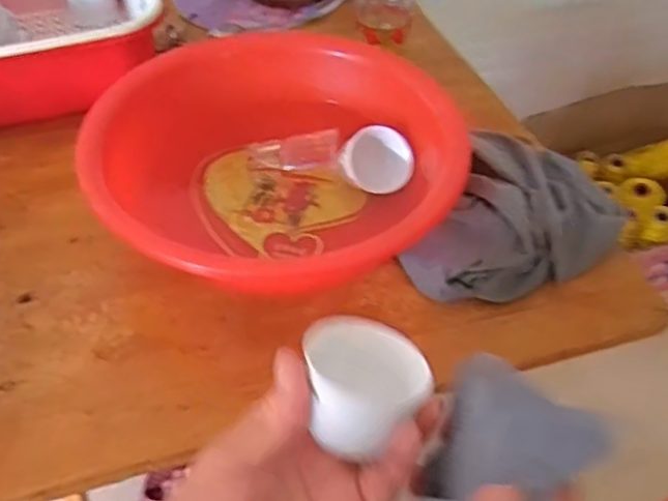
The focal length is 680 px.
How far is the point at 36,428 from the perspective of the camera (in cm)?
41.4

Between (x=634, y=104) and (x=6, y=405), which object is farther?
(x=634, y=104)

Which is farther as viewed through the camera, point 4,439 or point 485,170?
point 485,170

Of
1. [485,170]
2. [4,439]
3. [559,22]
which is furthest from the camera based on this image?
[559,22]

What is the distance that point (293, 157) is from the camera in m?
0.534

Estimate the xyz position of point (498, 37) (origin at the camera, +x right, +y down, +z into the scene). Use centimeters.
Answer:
(27.2, -35.1, 112.8)

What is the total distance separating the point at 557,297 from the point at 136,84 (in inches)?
13.78

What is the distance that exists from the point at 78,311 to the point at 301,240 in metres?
0.166

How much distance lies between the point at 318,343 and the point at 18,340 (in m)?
0.261

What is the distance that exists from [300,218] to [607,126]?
2.815ft

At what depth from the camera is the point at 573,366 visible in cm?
220.1

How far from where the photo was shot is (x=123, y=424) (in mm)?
422

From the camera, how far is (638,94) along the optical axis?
118.5 centimetres

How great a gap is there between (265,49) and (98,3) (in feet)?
0.897

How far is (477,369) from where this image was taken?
283mm

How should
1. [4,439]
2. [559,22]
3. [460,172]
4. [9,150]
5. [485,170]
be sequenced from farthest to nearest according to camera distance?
1. [559,22]
2. [9,150]
3. [485,170]
4. [460,172]
5. [4,439]

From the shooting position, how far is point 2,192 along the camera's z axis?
559 millimetres

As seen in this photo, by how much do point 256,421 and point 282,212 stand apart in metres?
0.272

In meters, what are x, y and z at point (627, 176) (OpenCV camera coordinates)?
(0.497, -0.125, 1.159)

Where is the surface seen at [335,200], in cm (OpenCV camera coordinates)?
(0.1, -3.9, 53.5)

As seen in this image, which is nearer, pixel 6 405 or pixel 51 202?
pixel 6 405

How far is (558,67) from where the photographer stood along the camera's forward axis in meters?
1.185

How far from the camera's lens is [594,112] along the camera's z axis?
3.861 ft
